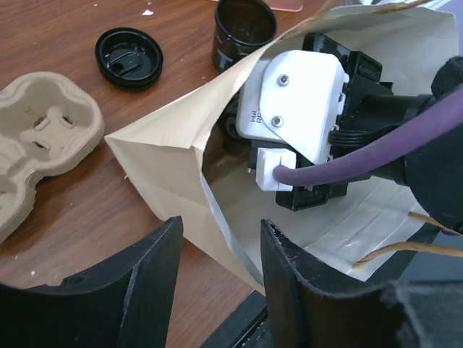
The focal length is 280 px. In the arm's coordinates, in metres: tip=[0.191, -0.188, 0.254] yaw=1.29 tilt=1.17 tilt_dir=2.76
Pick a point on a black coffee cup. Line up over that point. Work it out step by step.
Black coffee cup: pixel (244, 22)
Spot straight below the gripper: (216, 226)
Error right in the image ≈ 0.067 m
Error up in the image ≈ 0.334 m
Image right, in the arm's axes = (cos(yaw), sin(yaw)) = (cos(1.29), sin(1.29)) = (0.277, 0.961)
Image up, in the arm's axes = (-sin(yaw), cos(yaw)) = (-0.961, 0.277)
Move = error right * image right + error up * image up = 0.067 * (0.277, 0.961) + 0.334 * (-0.961, 0.277) = (-0.302, 0.157) m
Target = tip + move = (0.191, -0.188) + (-0.302, 0.157) = (-0.111, -0.031) m
Distance to move = sqrt((-0.302)^2 + 0.157^2) = 0.340 m
Lined up before the move (within 0.02 m)? 0.340 >= 0.02, so no
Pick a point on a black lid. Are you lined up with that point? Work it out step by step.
Black lid: pixel (129, 56)
Spot straight below the gripper: (216, 226)
Error right in the image ≈ -0.097 m
Error up in the image ≈ 0.267 m
Image right, in the arm's axes = (cos(yaw), sin(yaw)) = (cos(1.29), sin(1.29)) = (0.277, 0.961)
Image up, in the arm's axes = (-sin(yaw), cos(yaw)) = (-0.961, 0.277)
Move = error right * image right + error up * image up = -0.097 * (0.277, 0.961) + 0.267 * (-0.961, 0.277) = (-0.283, -0.019) m
Target = tip + move = (0.191, -0.188) + (-0.283, -0.019) = (-0.092, -0.207) m
Distance to move = sqrt((-0.283)^2 + (-0.019)^2) = 0.284 m
Lined up (within 0.02 m)? 0.284 >= 0.02, so no
